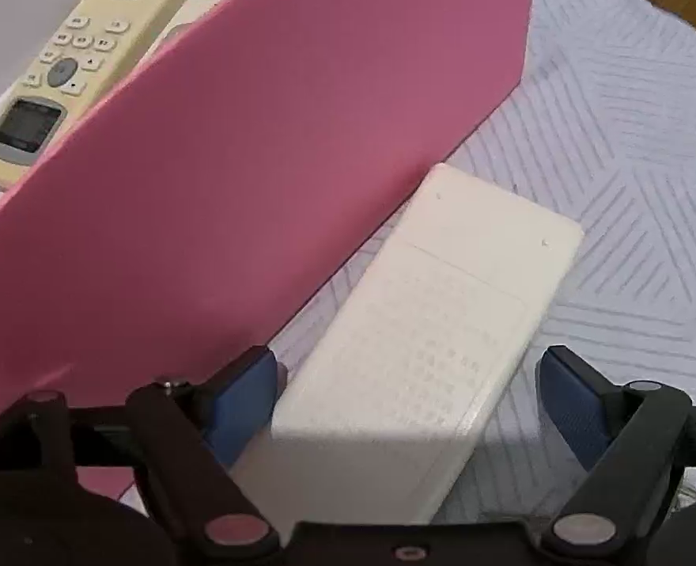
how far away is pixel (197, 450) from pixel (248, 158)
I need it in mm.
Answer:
The distance is about 61 mm.
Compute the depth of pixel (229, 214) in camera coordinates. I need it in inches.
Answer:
Pixel (229, 214) sits about 4.9 in away.
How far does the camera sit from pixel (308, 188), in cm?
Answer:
Depth: 14.1 cm.
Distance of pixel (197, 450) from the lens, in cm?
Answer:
That's 7.9 cm.
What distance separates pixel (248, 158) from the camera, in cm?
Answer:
About 11.7 cm from the camera.
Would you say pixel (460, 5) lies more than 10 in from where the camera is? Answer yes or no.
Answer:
no
